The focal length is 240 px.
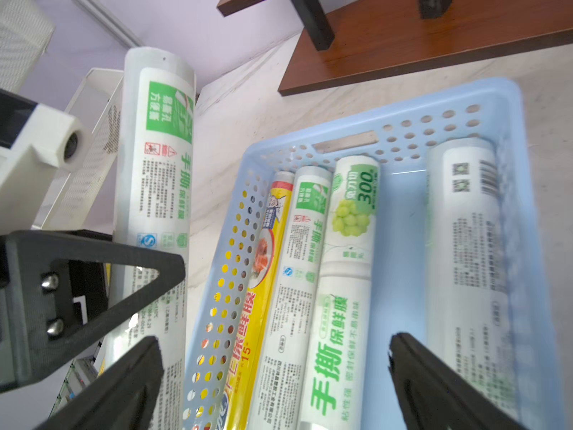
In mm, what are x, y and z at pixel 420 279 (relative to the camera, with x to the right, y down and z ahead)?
(120, 54, 226)

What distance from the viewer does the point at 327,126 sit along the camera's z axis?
248 mm

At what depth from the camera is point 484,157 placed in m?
0.193

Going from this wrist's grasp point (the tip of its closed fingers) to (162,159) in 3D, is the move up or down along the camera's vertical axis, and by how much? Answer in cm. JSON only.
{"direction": "up", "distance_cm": 8.2}

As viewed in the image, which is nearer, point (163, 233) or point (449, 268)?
point (163, 233)

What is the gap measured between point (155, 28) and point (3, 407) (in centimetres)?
83.3

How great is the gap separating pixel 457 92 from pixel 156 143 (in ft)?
0.718

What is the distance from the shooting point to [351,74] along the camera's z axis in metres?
0.354

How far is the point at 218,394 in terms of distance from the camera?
0.259 metres

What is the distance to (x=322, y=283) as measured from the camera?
0.743 feet

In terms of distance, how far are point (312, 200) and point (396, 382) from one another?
19.4 cm

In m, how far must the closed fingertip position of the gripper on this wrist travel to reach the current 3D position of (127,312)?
0.091

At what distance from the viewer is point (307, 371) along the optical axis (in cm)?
20.8

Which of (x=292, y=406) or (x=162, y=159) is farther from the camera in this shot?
(x=292, y=406)

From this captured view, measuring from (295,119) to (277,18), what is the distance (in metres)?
0.247

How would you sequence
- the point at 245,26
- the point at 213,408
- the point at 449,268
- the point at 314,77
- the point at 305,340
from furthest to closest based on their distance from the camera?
the point at 245,26 > the point at 314,77 > the point at 213,408 > the point at 305,340 > the point at 449,268

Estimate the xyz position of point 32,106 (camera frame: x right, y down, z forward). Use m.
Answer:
(-0.151, -0.060, 0.133)

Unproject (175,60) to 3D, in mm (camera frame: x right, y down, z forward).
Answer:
(-77, -100, 161)

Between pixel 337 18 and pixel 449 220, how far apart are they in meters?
0.403

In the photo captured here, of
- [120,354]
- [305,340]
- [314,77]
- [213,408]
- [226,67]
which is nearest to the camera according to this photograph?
[120,354]

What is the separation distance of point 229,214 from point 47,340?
0.188 meters

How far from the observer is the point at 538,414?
4.68 inches

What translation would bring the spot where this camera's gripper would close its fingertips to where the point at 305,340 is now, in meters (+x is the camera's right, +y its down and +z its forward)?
(0.022, 0.062, 0.136)

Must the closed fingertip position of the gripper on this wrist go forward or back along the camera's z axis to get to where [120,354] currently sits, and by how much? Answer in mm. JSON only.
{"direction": "forward", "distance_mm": 41}

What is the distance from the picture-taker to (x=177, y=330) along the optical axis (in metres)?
0.154

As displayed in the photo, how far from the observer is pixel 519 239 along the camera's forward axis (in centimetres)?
14.3

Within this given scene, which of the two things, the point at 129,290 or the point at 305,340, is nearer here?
the point at 129,290
